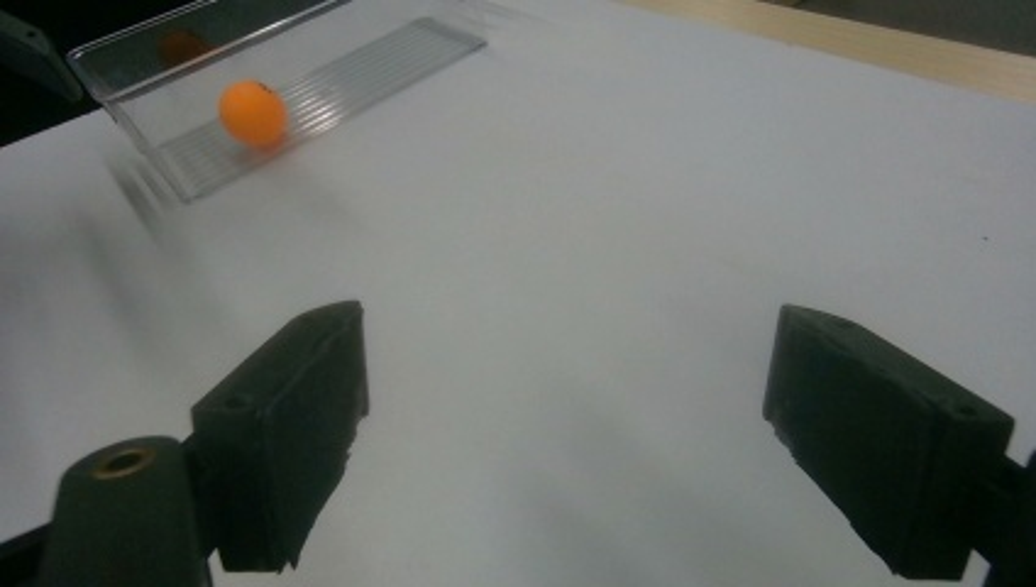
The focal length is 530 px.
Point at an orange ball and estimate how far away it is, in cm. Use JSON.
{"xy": [252, 113], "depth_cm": 33.5}
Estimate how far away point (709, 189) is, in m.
0.278
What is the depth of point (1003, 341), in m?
0.201
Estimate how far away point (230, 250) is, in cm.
29.7
